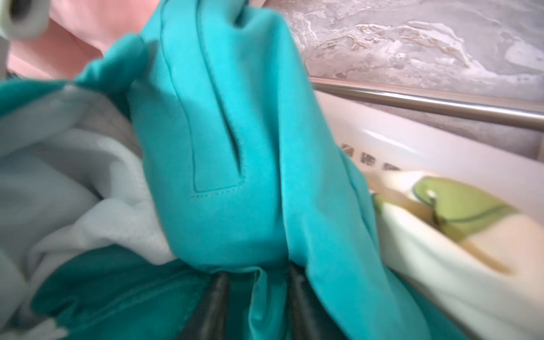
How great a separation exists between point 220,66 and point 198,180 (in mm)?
45

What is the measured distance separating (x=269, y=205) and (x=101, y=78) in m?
0.080

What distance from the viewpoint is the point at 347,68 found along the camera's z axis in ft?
0.709

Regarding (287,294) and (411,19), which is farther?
(411,19)

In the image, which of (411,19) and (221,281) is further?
(411,19)

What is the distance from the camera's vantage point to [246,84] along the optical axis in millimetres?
78

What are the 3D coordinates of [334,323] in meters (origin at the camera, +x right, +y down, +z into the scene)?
(0.023, 0.046, 0.060)

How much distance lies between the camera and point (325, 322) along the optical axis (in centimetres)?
6.0

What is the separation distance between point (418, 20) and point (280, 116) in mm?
237

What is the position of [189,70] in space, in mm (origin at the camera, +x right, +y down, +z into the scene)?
(-30, -38, 79)

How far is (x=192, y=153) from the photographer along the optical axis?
0.266 ft

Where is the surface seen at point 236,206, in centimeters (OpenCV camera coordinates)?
(-1.1, 1.6, 8.3)

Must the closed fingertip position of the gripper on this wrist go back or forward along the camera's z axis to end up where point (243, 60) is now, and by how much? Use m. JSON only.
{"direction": "back", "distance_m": 0.017}

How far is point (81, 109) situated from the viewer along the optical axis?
0.070 meters

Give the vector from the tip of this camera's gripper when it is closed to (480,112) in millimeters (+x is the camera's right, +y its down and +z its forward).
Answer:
(148, -85, 33)

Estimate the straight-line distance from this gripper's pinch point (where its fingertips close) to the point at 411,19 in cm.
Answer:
28.1

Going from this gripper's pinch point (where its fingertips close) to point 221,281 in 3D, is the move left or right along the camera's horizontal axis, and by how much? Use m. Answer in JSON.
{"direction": "left", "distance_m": 0.017}

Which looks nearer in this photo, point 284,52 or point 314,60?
point 284,52

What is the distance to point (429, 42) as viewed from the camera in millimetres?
190

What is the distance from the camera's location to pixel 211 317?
0.063m

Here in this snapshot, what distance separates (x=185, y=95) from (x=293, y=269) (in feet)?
0.273

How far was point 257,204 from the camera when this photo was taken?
82mm

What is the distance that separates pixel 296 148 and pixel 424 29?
0.763 feet

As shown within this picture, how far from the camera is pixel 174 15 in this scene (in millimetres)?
83

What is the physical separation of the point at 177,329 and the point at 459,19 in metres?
0.322
